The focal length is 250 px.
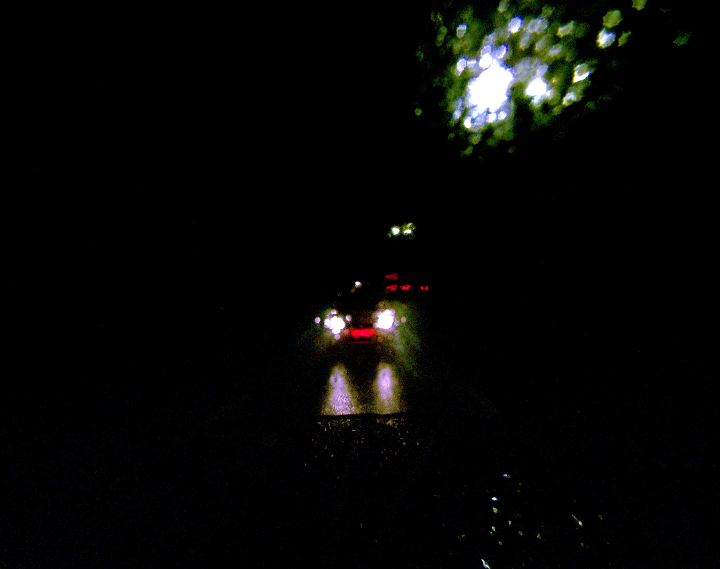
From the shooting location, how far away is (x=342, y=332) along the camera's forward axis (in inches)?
241

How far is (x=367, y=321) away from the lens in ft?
19.8

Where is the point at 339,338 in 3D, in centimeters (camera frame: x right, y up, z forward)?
(-50, -119, 590)

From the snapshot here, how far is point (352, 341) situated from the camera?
582cm

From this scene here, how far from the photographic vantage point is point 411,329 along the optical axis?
9281 millimetres

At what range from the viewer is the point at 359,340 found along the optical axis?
584cm

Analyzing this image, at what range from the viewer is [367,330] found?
589 centimetres

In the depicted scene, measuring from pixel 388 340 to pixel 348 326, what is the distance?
1010 millimetres

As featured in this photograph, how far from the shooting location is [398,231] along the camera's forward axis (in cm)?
4063

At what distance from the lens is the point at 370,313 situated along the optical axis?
5.95m

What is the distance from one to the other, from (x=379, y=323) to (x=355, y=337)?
725mm

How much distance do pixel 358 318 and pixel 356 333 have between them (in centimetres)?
37

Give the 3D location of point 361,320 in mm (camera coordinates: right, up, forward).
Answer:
(-4, -769, 5932)

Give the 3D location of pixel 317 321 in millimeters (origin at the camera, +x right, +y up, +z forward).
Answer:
(-2109, -1659, 12211)

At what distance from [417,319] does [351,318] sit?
5876mm

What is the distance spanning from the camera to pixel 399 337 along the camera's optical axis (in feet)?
26.0
